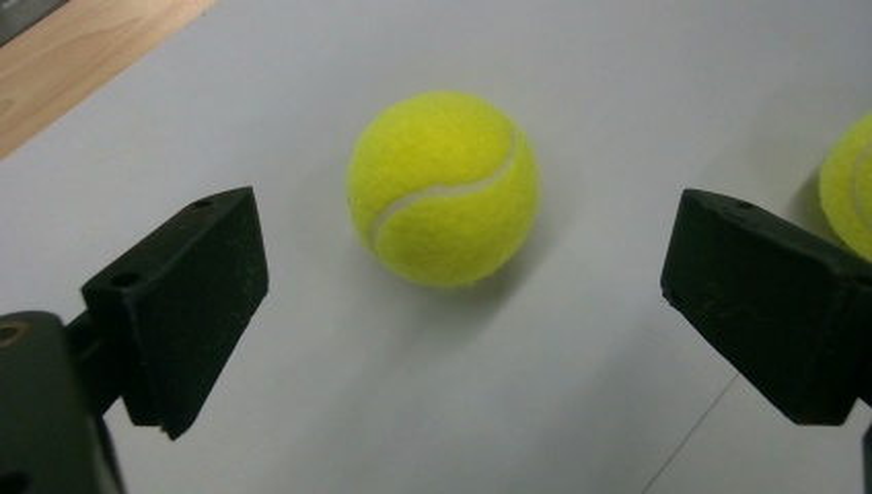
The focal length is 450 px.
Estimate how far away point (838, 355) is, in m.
0.064
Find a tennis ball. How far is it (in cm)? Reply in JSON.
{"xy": [443, 180], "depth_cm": 12.7}
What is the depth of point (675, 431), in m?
0.158
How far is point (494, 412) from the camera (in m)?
0.164
